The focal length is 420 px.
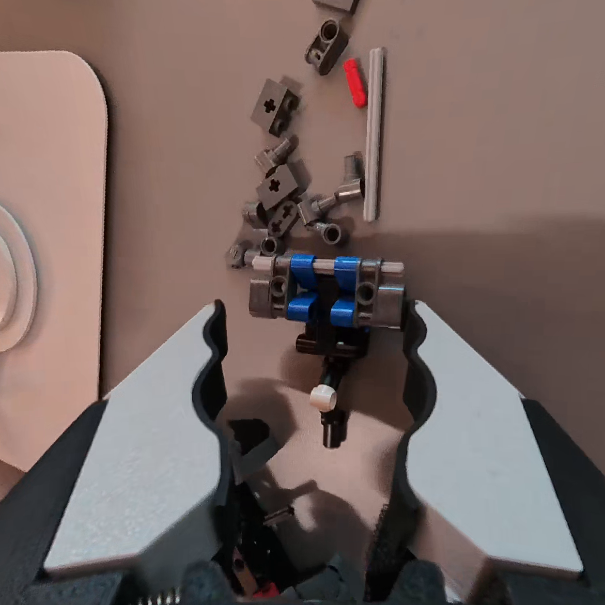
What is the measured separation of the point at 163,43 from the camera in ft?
0.627

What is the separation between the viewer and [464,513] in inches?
2.47

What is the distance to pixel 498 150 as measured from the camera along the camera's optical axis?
0.452 ft

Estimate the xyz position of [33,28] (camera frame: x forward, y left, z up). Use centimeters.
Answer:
(22.2, 12.8, 12.9)

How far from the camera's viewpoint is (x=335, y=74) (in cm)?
16.0

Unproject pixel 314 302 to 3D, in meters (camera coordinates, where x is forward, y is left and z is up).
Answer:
(0.147, -0.005, -0.001)

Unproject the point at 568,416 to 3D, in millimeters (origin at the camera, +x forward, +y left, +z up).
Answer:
(131, -89, -39)

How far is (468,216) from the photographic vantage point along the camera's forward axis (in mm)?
143

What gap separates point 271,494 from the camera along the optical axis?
0.596 ft

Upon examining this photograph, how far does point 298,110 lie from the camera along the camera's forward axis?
167mm

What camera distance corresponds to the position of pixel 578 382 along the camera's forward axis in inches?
5.11

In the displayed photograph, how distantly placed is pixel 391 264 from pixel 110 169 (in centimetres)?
14.8

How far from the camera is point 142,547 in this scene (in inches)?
2.33
